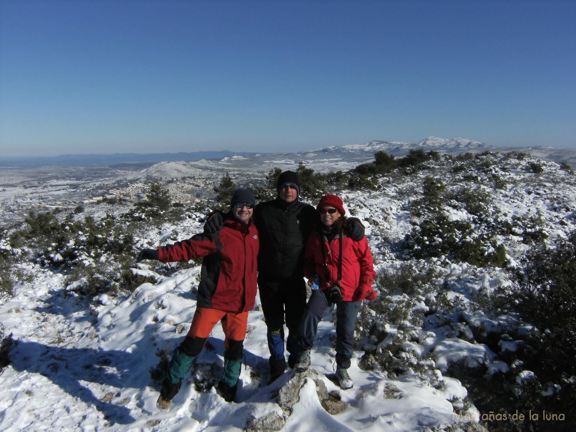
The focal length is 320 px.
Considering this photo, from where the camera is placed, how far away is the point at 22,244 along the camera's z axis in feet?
29.7

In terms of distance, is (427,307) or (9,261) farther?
(9,261)

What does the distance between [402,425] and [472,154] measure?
80.0 feet

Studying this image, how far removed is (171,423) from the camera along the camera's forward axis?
2805 millimetres

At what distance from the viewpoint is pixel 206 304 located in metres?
2.87

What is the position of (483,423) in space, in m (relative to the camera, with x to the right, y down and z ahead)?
(1.75, 1.87, 2.87)

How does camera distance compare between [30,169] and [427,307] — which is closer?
[427,307]

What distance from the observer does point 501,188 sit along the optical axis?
14.3 meters

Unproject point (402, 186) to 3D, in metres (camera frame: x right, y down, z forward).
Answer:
(5.40, -1.39, 15.05)

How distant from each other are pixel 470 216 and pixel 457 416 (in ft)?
32.9

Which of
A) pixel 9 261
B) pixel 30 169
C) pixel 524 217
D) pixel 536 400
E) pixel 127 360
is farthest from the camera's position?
pixel 30 169

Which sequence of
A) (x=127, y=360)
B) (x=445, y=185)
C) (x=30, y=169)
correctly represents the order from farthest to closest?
(x=30, y=169) → (x=445, y=185) → (x=127, y=360)

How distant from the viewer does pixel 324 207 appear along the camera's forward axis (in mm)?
2922

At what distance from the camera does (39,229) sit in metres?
10.1

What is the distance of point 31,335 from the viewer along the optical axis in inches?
183

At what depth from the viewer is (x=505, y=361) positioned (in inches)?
136

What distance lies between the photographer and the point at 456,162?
20.4 meters

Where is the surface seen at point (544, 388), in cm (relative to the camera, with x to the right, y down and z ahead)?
(241, 163, 300)

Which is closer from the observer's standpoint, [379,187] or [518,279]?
[518,279]

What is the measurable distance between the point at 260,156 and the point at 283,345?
143 ft

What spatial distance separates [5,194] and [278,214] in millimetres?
26276

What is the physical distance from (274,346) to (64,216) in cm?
1270

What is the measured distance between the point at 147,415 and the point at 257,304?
2.22 meters
